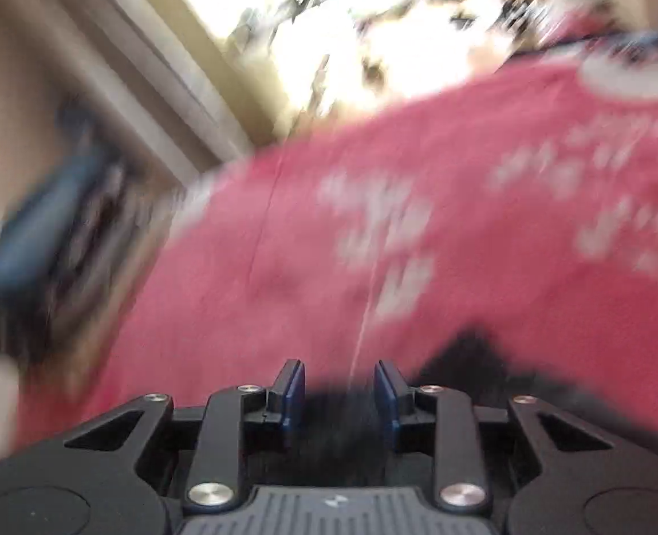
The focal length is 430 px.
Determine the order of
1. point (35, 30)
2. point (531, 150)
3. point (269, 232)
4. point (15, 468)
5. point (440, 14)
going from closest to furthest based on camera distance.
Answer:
point (15, 468) < point (531, 150) < point (269, 232) < point (35, 30) < point (440, 14)

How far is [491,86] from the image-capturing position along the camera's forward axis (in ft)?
1.082

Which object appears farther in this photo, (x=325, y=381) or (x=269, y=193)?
(x=269, y=193)

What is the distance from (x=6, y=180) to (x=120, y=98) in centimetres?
47.6

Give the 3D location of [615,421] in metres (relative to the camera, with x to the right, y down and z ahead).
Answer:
(0.116, 0.062, 0.137)

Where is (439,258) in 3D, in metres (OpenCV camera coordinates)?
(0.063, -0.006, 0.239)

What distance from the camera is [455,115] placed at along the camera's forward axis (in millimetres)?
322

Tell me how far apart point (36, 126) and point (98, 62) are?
32.8 centimetres

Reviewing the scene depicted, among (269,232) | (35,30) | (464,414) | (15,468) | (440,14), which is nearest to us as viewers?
(15,468)

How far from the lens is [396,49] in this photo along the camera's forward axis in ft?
6.413

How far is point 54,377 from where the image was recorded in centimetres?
37.6

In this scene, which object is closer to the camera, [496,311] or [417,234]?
[496,311]

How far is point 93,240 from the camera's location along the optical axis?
0.432m

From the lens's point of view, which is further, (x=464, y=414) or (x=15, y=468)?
(x=464, y=414)

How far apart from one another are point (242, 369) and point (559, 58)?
365 millimetres

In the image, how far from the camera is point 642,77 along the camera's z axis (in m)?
0.247

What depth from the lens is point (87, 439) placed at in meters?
0.068

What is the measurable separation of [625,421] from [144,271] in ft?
1.389

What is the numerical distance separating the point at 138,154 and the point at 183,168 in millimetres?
173

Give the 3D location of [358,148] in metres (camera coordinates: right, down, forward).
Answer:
(0.025, -0.103, 0.359)

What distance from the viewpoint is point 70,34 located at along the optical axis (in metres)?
1.068

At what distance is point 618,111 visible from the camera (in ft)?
0.783

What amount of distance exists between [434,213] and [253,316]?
13.7 cm
